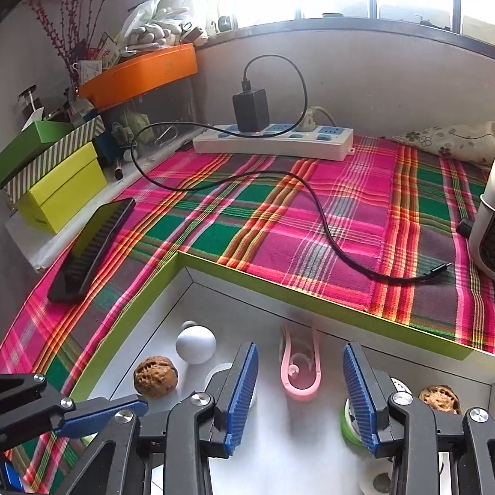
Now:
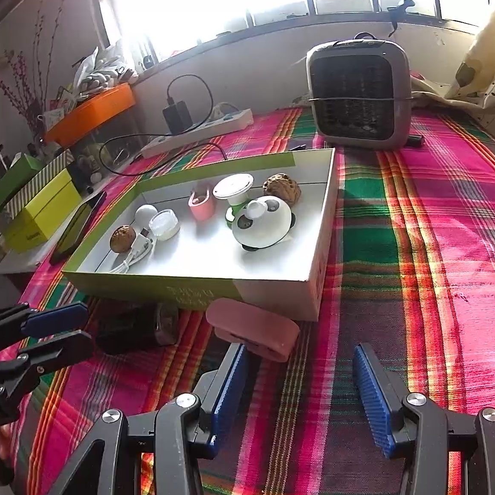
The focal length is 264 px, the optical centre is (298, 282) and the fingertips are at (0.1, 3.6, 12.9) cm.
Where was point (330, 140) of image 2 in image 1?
[483, 269]
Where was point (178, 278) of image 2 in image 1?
out of view
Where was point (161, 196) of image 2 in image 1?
[221, 291]
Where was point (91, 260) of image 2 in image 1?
[104, 381]
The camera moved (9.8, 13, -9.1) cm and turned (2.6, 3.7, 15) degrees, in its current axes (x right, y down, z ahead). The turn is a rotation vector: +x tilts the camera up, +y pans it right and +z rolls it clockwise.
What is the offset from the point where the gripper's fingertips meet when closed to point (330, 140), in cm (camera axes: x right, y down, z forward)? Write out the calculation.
Same point in image 1: (483, 269)
Lens distortion: too large to triangulate
Depth by eye ~ 28.1 cm
Right of the camera ~ 3.9 cm
Down from the camera ~ -17.0 cm
Offset = (right, down, depth) - fingertips = (3.9, -17.0, 28.1) - (0.1, 3.6, 12.9) = (3.8, -20.6, 15.2) cm
Between the fingers? no
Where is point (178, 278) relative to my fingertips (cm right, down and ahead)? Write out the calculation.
Same point in image 1: out of view, so can't triangulate
Depth by eye ~ 13.2 cm
Right of the camera ~ -6.5 cm
Down from the camera ~ -0.2 cm
Offset = (right, down, depth) - fingertips = (-6.5, -0.2, 13.2) - (0.1, 3.6, 12.9) = (-6.6, -3.8, 0.3) cm
Between the fingers? no
